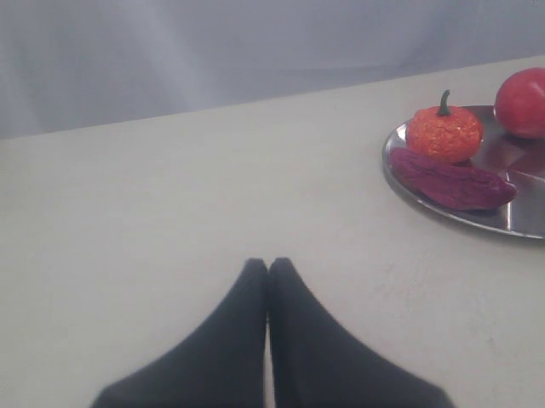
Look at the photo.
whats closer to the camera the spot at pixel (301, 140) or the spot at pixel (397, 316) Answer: The spot at pixel (397, 316)
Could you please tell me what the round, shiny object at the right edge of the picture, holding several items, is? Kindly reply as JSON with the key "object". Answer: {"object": "metal plate"}
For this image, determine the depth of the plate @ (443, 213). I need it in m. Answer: Roughly 0.380 m
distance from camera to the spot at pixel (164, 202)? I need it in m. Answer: Roughly 0.464 m
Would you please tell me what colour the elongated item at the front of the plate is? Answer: The elongated item is purple.
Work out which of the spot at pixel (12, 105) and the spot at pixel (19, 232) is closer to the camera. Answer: The spot at pixel (19, 232)
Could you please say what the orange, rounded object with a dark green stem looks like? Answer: It looks like a small pumpkin.
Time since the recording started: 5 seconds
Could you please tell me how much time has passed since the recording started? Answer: 5 seconds have passed since the recording started.
